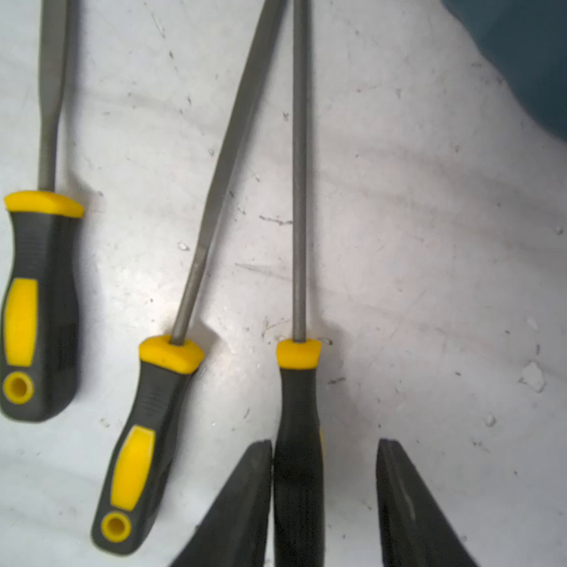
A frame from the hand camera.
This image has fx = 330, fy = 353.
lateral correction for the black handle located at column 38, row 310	Left
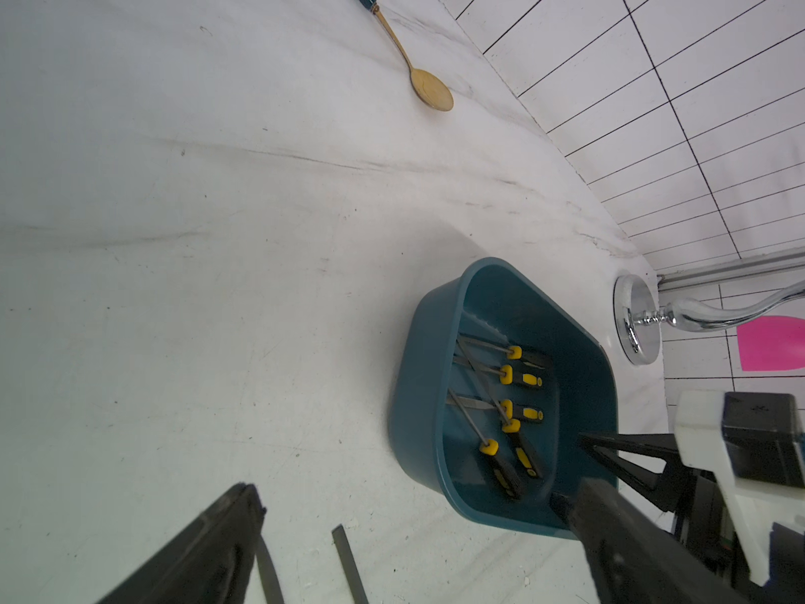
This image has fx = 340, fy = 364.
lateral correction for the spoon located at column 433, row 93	Right
